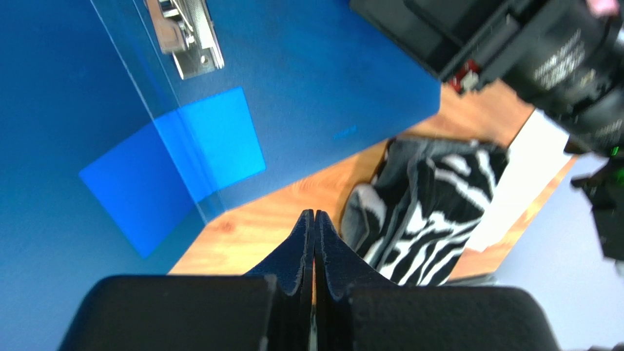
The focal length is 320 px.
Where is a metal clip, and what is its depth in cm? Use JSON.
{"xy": [181, 17], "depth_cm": 17.7}
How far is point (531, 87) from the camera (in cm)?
19.8
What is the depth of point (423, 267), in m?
0.419
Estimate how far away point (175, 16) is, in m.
0.175
